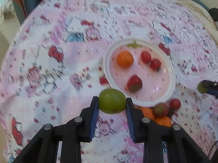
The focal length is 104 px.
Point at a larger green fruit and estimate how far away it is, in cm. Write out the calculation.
Position in the image: (112, 100)
Opposite edges: (98, 101), (126, 101)
Size in the image = 126 - 98 = 28 px
Physical size: about 3.0 cm
Distance = focal length * physical size / size in the image = 104 * 3.0 / 28 = 11.1 cm
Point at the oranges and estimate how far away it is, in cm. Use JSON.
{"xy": [163, 121], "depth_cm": 17.1}
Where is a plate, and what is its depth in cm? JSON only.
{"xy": [172, 73], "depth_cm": 25.6}
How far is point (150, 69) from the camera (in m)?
0.278
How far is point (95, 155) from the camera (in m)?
0.147
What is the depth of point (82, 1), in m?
0.371
